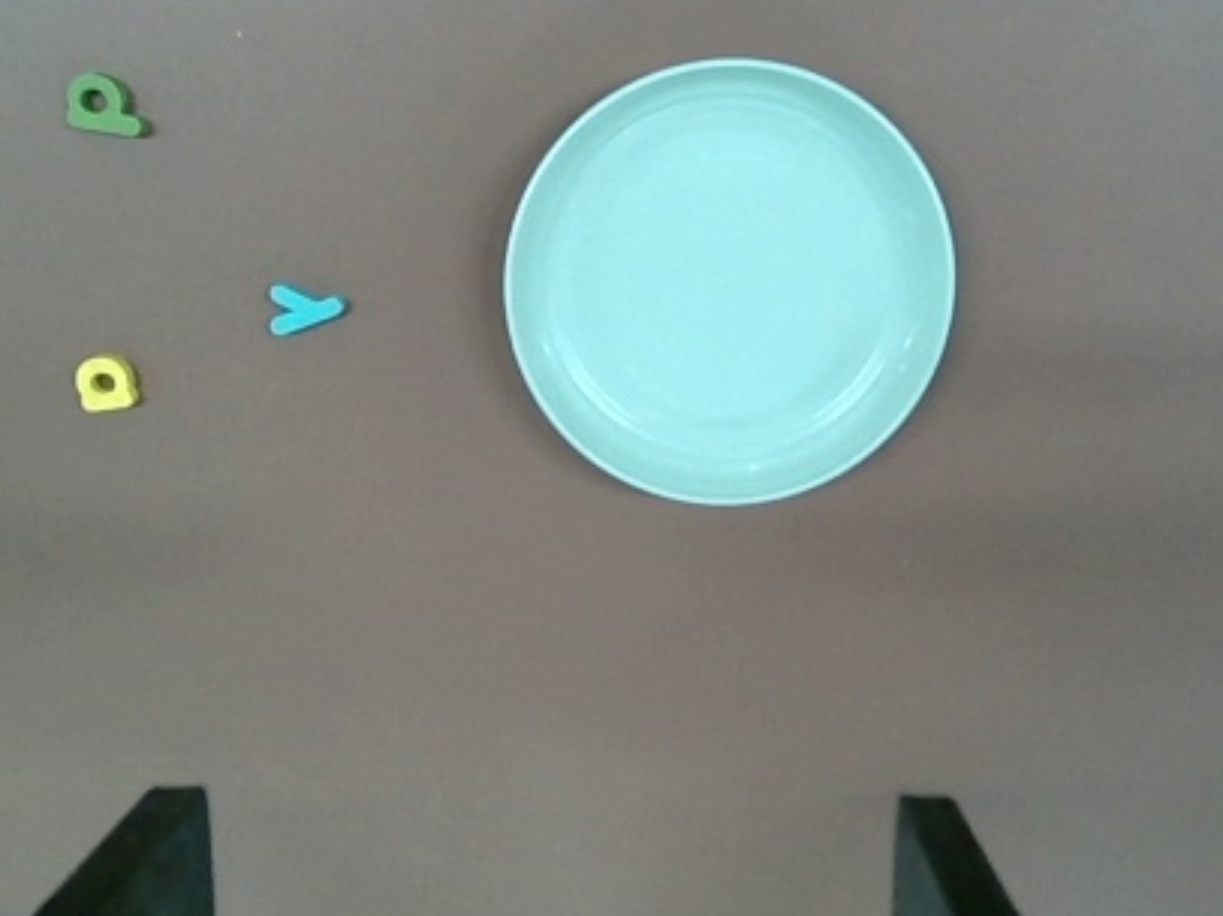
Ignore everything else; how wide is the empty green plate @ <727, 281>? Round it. Just about 20 centimeters.
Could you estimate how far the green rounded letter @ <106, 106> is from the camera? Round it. Maybe 51 centimeters.
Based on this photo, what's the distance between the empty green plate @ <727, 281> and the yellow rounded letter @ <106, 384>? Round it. About 30 centimeters apart.
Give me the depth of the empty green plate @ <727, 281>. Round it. Looks like 53 centimeters.
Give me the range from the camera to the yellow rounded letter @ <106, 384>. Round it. The yellow rounded letter @ <106, 384> sits about 55 centimeters away.
